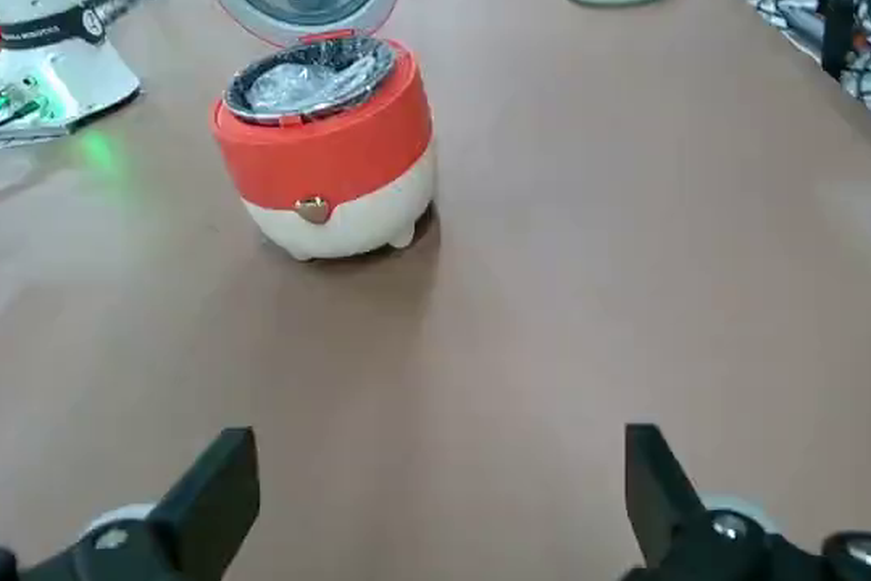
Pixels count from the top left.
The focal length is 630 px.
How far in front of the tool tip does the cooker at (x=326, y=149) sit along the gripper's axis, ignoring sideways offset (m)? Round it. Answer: 0.31 metres
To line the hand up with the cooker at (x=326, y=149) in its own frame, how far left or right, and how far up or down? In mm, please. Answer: 107 millimetres to the left; 63 millimetres up
